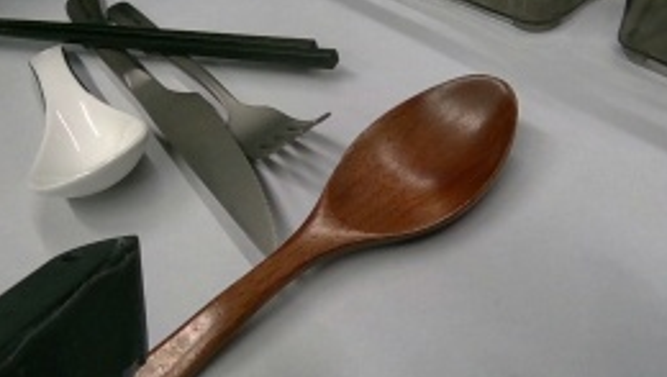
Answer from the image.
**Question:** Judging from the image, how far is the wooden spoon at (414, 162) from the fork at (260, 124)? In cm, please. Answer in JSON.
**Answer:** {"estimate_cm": 6.7}

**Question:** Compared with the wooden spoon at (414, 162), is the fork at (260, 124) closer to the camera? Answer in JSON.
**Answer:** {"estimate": false}

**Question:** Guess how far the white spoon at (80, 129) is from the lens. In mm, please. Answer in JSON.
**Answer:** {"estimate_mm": 204}

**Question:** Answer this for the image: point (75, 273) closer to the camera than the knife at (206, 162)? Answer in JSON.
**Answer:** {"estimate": true}

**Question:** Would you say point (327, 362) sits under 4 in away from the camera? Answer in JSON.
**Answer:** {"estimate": false}

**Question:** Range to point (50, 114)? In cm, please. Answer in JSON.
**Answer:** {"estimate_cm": 21.7}

